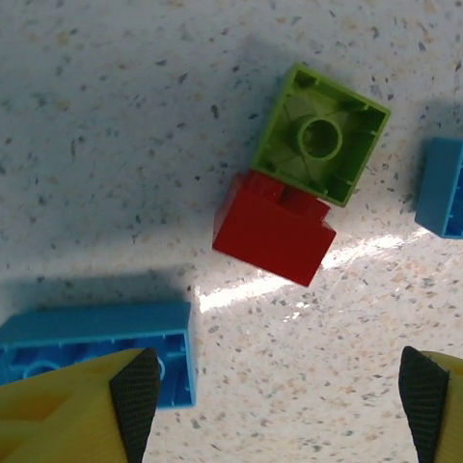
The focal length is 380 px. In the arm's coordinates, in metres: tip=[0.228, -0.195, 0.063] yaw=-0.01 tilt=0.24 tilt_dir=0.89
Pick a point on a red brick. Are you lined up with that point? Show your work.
Red brick: pixel (273, 229)
Going straight down, the gripper lands at: (259, 281)
Gap right in the picture ≈ 0.002 m
Gap up in the picture ≈ 0.029 m
Picture right, in the arm's axes = (cos(yaw), sin(yaw)) = (cos(-0.01), sin(-0.01)) = (1.000, -0.010)
Picture up, in the arm's axes = (-sin(yaw), cos(yaw)) = (0.010, 1.000)
Move = gap right × picture right + gap up × picture up = 0.002 × (1.000, -0.010) + 0.029 × (0.010, 1.000) = (0.002, 0.029) m
New position = tip + move = (0.228, -0.195) + (0.002, 0.029) = (0.230, -0.166) m
Distance to move = √(0.002² + 0.029²) = 0.029 m
Lined up (within 0.02 m)? 0.029 ≥ 0.02, so no
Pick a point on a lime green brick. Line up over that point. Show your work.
Lime green brick: pixel (319, 135)
Going straight down, the gripper lands at: (259, 281)
Gap right in the picture ≈ 0.018 m
Gap up in the picture ≈ 0.054 m
Picture right, in the arm's axes = (cos(yaw), sin(yaw)) = (cos(-0.01), sin(-0.01)) = (1.000, -0.010)
Picture up, in the arm's axes = (-sin(yaw), cos(yaw)) = (0.010, 1.000)
Move = gap right × picture right + gap up × picture up = 0.018 × (1.000, -0.010) + 0.054 × (0.010, 1.000) = (0.019, 0.054) m
New position = tip + move = (0.228, -0.195) + (0.019, 0.054) = (0.247, -0.141) m
Distance to move = √(0.019² + 0.054²) = 0.057 m
Lined up already (within 0.02 m)? 0.057 ≥ 0.02, so no
